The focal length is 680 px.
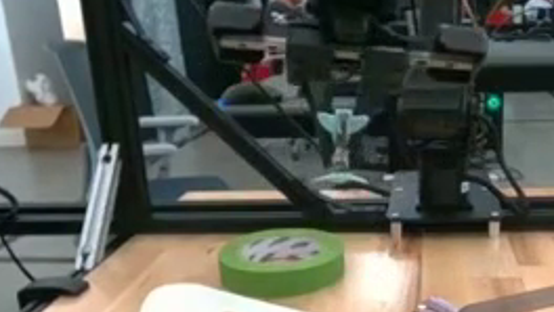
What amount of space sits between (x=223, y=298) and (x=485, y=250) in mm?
352

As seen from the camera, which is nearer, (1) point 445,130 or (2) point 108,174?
(1) point 445,130

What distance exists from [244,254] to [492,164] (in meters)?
0.339

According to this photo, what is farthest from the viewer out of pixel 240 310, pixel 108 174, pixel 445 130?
pixel 108 174

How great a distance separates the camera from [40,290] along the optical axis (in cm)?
65.5

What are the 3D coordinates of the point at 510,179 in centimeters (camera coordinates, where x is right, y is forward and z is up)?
(28.1, 79.0, -2.7)

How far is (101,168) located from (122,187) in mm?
35

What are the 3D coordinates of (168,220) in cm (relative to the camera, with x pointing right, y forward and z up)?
(-12.3, 81.3, -7.8)

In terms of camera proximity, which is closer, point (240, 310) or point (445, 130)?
point (240, 310)

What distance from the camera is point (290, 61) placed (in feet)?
1.474

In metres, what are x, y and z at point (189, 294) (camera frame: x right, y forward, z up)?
(-0.053, 0.428, -0.087)

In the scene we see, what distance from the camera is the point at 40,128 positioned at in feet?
15.173

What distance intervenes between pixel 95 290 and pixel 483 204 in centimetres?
41.9

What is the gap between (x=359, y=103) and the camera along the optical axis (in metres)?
0.446

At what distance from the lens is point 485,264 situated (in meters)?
0.633

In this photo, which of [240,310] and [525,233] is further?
[525,233]

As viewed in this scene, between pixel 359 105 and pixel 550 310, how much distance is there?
0.177m

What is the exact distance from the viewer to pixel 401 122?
718 mm

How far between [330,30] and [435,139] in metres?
0.309

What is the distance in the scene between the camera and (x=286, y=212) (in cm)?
80.0

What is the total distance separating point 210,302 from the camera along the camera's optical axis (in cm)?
42.2

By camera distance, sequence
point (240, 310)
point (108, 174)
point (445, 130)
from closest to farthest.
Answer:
1. point (240, 310)
2. point (445, 130)
3. point (108, 174)

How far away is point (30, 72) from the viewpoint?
4.773 metres
